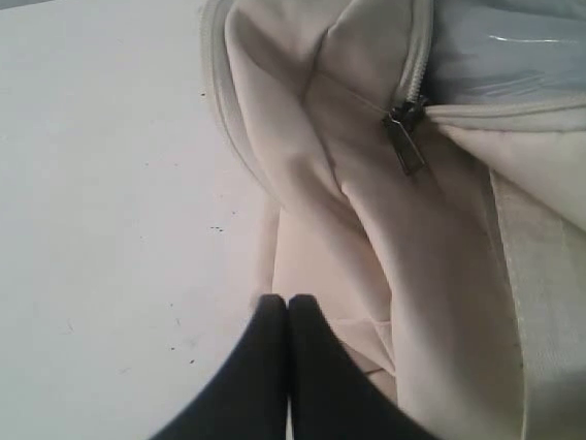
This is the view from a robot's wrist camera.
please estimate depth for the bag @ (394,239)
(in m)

I'd estimate 0.166m.

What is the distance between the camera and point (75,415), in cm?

Roughly 24.0cm.

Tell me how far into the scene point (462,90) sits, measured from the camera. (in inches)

Around 10.7in.

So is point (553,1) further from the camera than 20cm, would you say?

Yes.

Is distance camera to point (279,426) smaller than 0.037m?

No.

